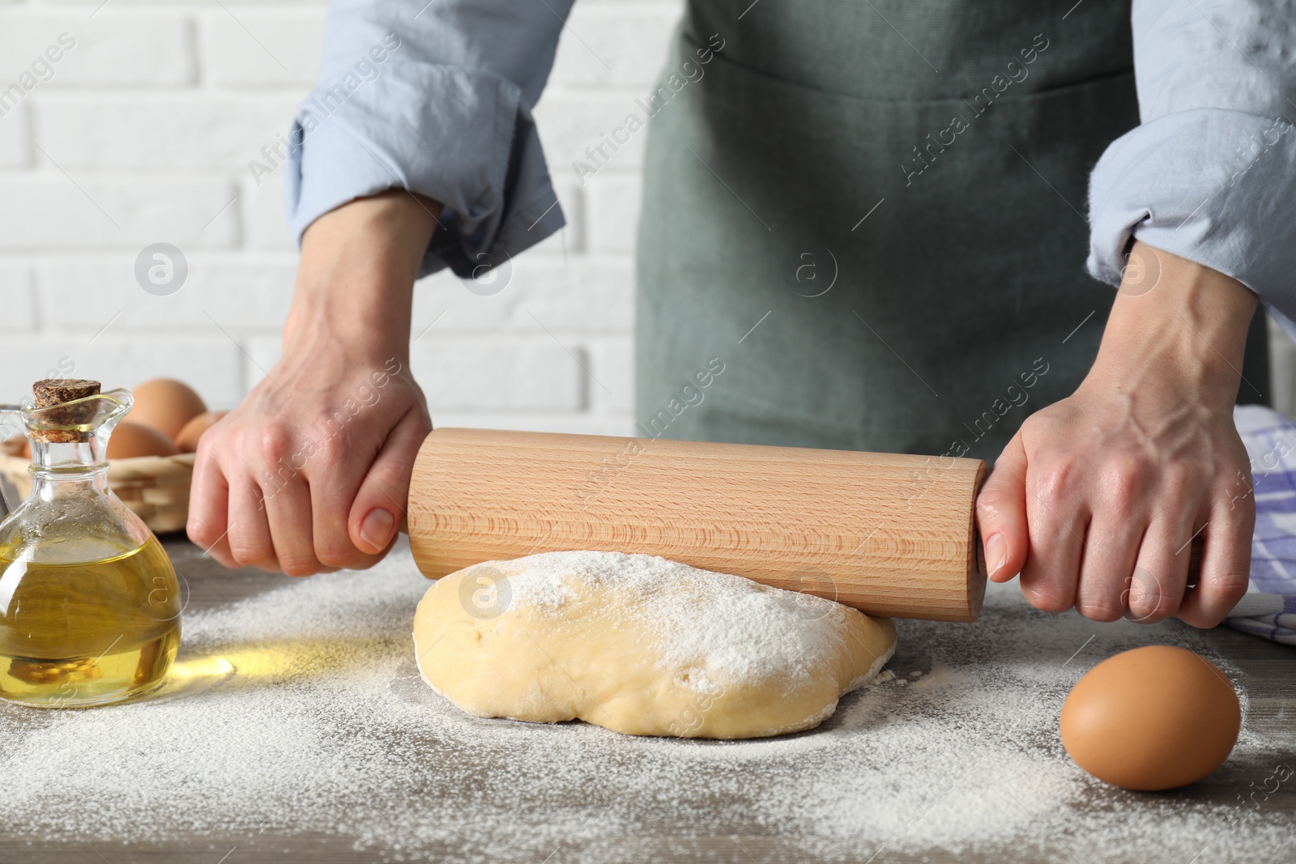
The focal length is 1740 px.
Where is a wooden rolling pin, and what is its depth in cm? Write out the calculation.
Location: (712, 514)
Opposite edges: (412, 483), (976, 538)
Size in the image = √((976 − 412)² + (538 − 483)²) = 567 px
Real size ≈ 21.7 cm
Distance from the camera = focal length × real size ÷ size in the image = 1740 × 21.7 ÷ 567 = 66.6 cm
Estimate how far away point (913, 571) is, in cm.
65.1
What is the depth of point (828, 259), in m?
0.933
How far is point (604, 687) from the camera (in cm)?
62.1
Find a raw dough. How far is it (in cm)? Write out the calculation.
Location: (643, 645)
Opposite edges: (414, 630), (884, 661)
Size in the image = √((884 − 414)² + (661 − 630)²) = 471 px
Real size ≈ 17.1 cm
Distance from the camera = focal length × real size ÷ size in the image = 1740 × 17.1 ÷ 471 = 63.2 cm
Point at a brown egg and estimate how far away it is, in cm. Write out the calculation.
Location: (1151, 719)
Opposite edges: (1060, 728), (1241, 708)
Size in the image = √((1241 − 1060)² + (728 − 708)²) = 182 px
Real size ≈ 5.9 cm
Distance from the camera = focal length × real size ÷ size in the image = 1740 × 5.9 ÷ 182 = 56.4 cm
